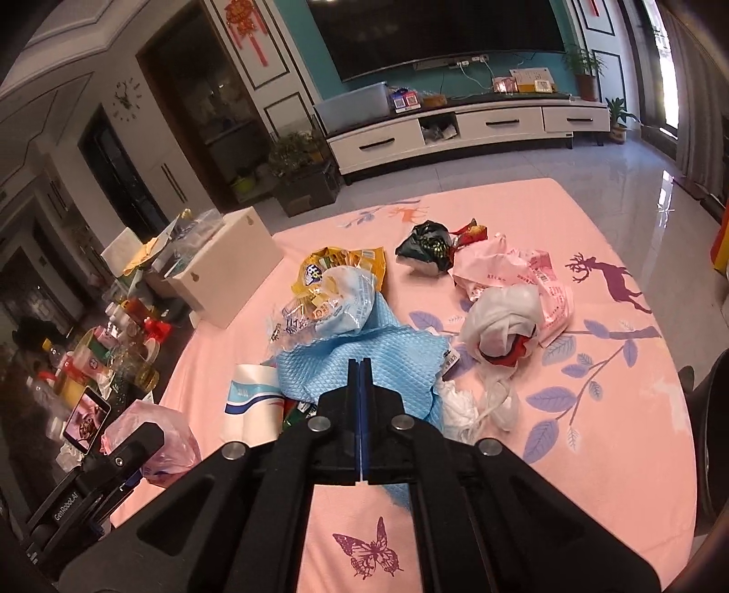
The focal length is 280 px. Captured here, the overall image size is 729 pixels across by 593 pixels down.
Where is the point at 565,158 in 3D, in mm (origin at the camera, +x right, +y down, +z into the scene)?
(1300, -872, 1283)

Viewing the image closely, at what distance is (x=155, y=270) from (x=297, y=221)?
1371mm

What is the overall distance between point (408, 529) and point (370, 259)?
0.979 ft

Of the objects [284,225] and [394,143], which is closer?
[394,143]

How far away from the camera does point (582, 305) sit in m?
0.239

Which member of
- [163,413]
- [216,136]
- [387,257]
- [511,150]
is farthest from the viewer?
[216,136]

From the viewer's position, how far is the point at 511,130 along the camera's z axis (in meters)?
1.413

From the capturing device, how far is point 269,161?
191.1 cm

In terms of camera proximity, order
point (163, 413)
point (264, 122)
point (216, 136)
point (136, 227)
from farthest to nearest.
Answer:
point (136, 227) → point (216, 136) → point (264, 122) → point (163, 413)

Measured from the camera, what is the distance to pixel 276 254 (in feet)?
1.704

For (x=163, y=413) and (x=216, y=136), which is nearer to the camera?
(x=163, y=413)

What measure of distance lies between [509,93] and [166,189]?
347.8cm

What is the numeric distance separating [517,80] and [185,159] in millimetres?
3066

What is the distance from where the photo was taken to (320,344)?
0.241 m

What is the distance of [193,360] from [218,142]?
326.2 centimetres

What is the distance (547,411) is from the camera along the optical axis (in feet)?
0.620

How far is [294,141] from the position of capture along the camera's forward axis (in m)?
1.826

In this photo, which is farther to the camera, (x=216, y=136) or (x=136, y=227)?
(x=136, y=227)

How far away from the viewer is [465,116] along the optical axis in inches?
56.25

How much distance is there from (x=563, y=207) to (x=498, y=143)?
1572mm

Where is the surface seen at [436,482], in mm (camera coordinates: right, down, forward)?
(17, 43, 53)

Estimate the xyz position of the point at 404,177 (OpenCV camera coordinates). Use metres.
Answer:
(0.281, -0.781, 1.729)

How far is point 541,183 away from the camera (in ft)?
1.393
